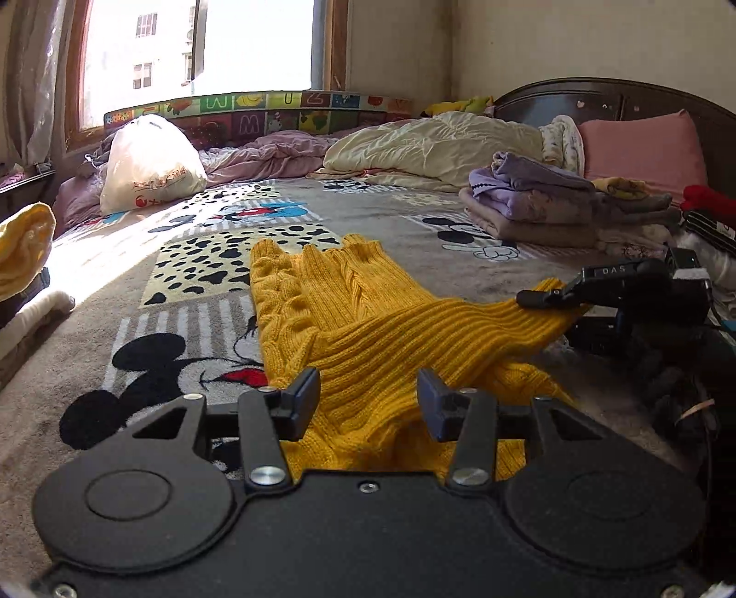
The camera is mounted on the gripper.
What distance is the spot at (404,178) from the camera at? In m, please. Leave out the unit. 1.067
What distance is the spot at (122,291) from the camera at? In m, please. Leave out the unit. 0.368
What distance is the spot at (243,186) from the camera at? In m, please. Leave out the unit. 1.093
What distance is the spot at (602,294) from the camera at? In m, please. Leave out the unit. 0.237
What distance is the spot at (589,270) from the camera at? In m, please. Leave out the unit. 0.240
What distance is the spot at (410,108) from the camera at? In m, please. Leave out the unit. 1.793
